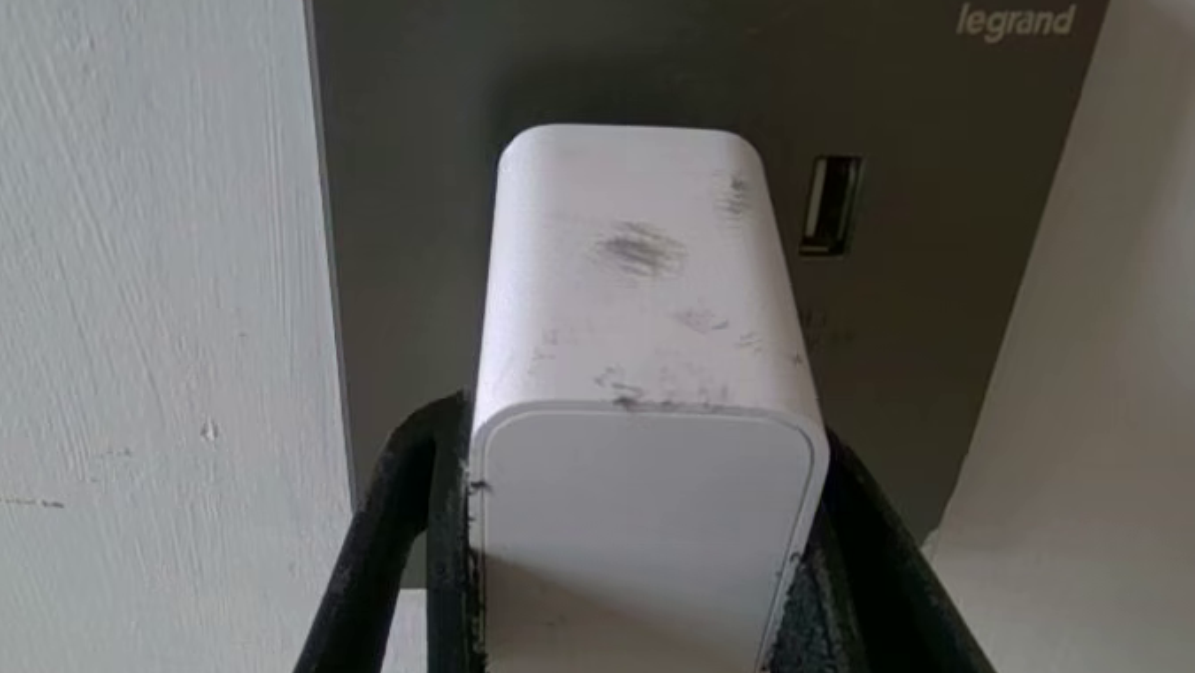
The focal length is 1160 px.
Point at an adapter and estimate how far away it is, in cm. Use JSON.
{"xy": [643, 452], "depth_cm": 9.4}
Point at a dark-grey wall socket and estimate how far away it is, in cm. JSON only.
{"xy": [707, 46], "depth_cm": 12.3}
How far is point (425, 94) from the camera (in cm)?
12.5
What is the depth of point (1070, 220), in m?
0.146
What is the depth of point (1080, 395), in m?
0.163
